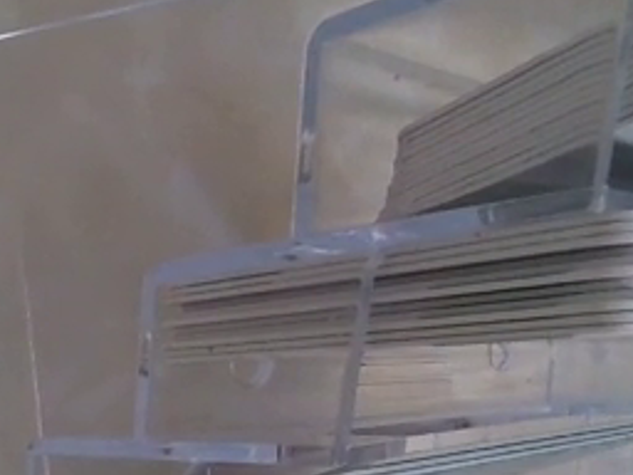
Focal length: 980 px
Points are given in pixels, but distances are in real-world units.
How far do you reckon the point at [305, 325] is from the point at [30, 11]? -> 8.1 centimetres
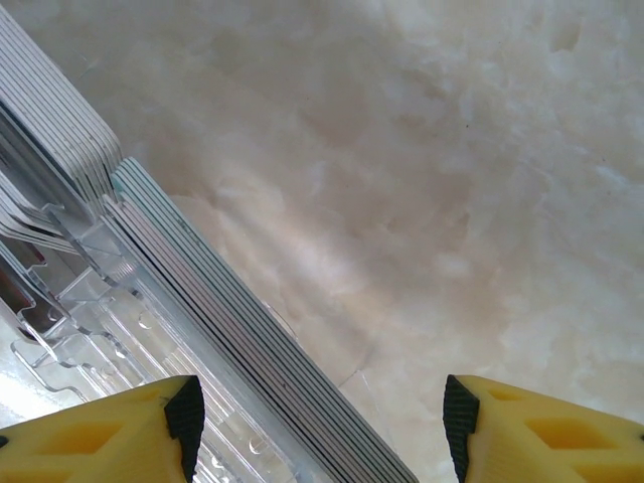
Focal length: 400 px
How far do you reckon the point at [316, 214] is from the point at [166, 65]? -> 10.4 centimetres
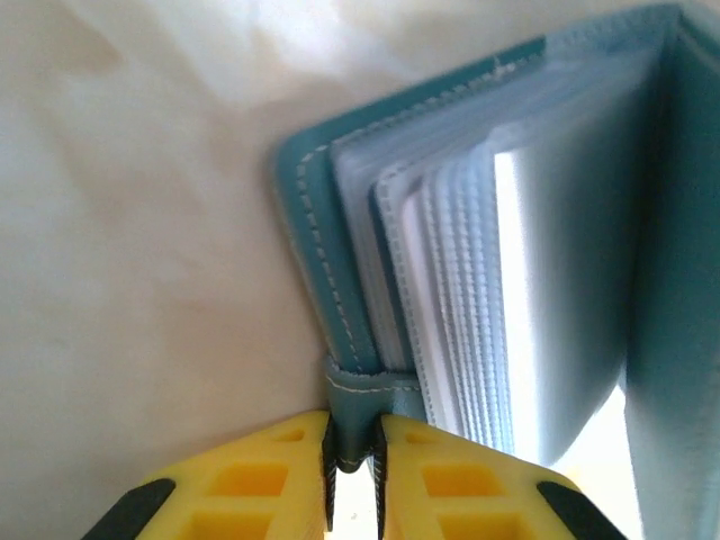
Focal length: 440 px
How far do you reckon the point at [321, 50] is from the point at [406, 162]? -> 2.0 centimetres
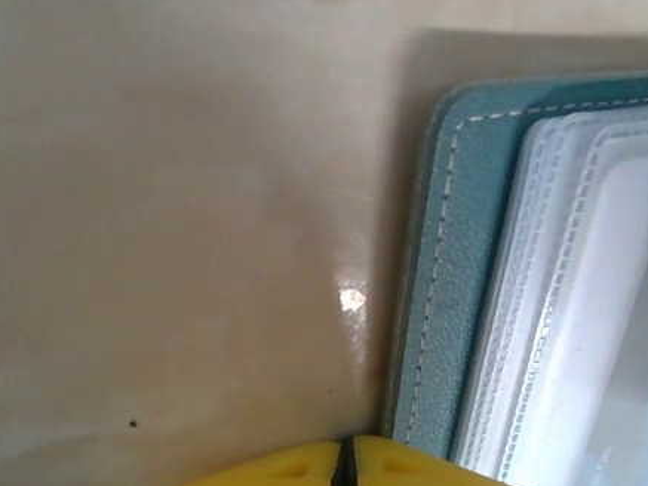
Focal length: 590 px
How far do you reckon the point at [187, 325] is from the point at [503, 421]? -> 5.3 centimetres
